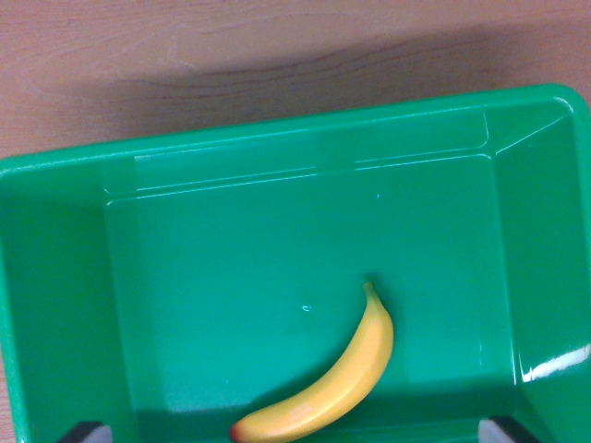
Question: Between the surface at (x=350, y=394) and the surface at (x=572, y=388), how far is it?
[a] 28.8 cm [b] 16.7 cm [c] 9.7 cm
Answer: b

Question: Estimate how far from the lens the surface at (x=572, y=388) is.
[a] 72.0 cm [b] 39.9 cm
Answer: b

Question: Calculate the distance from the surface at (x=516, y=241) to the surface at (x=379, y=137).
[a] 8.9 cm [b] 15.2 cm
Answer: b

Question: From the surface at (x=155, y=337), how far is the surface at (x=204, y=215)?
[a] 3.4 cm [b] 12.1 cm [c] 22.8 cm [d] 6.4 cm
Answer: b

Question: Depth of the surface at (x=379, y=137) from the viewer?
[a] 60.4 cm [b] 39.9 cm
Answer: b

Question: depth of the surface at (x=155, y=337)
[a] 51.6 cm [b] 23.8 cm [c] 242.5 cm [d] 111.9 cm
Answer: a

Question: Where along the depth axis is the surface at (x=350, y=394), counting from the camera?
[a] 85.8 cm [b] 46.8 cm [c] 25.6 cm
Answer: b

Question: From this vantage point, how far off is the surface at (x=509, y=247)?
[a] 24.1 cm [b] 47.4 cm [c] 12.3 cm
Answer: b

